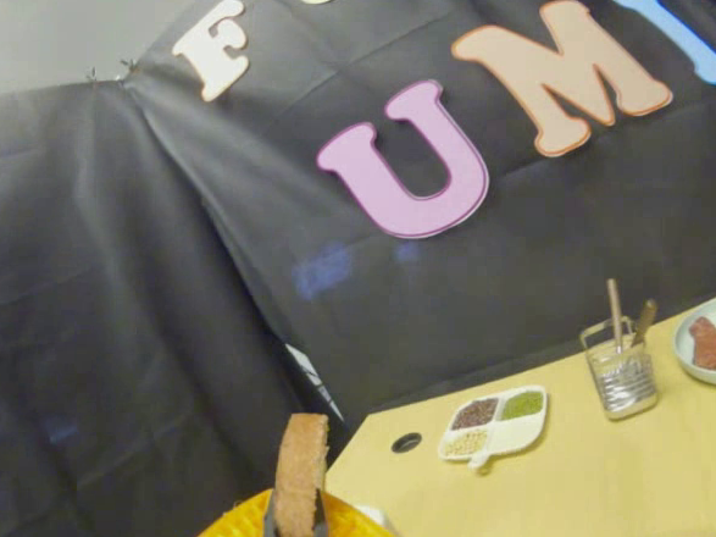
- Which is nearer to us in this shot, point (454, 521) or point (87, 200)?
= point (454, 521)
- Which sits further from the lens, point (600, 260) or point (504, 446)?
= point (600, 260)
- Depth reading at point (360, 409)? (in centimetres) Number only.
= 92.2
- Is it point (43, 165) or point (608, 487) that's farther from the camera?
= point (43, 165)
